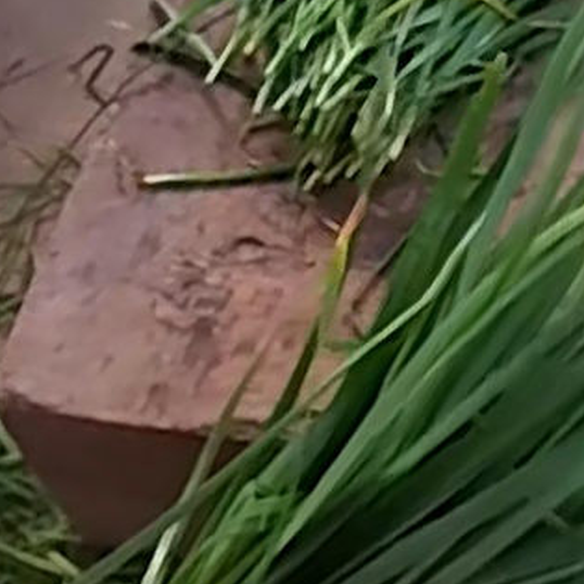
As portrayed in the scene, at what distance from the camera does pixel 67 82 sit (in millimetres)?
967

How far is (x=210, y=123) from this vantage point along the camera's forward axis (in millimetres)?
653

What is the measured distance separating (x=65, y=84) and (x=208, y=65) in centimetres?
33.7

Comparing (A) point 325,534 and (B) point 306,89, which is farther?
(B) point 306,89

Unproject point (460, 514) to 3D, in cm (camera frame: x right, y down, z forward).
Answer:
(4.5, 5.9, 32.2)

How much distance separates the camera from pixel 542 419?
318mm

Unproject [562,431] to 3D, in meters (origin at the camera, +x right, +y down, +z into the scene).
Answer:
(0.071, 0.037, 0.318)

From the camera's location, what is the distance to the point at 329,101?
611mm

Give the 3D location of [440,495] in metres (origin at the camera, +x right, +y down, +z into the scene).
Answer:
(0.040, 0.054, 0.323)

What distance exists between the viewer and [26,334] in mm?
597

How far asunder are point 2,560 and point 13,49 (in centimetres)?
43.7

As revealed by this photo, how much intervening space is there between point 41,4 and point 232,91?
42.2cm

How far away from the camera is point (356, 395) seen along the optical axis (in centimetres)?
33.2

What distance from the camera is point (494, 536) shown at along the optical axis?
0.323m

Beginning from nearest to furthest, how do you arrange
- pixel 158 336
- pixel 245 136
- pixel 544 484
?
pixel 544 484 < pixel 158 336 < pixel 245 136

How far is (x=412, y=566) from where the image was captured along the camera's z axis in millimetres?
325

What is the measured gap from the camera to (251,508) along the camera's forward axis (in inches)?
13.05

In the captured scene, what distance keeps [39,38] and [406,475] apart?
0.759 meters

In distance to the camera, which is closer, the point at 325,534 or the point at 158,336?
the point at 325,534

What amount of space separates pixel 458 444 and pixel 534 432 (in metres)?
0.020

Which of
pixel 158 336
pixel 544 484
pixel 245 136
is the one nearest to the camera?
pixel 544 484

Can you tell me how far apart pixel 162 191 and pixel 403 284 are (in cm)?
31.5
